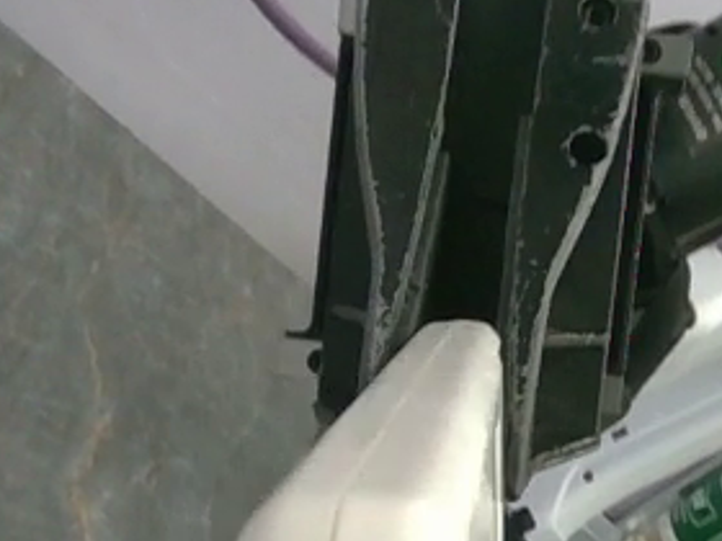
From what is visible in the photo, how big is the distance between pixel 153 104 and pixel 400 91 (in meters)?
0.622

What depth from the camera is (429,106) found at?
0.226 metres

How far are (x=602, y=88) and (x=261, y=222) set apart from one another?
0.630 metres

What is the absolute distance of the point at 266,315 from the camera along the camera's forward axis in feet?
2.598

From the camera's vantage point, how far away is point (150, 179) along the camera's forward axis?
0.802 meters

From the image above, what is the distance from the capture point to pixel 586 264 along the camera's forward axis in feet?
0.786

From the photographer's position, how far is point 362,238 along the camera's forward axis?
0.832ft

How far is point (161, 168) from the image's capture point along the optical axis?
0.817 metres

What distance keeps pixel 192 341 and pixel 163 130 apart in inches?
7.11

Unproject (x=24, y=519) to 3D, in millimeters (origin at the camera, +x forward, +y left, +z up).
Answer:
(555, 156, -119)

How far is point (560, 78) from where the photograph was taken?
8.99 inches

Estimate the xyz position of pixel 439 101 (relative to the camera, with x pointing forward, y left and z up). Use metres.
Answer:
(0.227, -0.016, 0.033)

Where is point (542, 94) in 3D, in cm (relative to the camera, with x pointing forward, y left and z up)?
(22.7, -3.7, 3.5)

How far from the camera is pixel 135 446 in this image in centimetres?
63.2

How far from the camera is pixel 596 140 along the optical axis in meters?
0.222
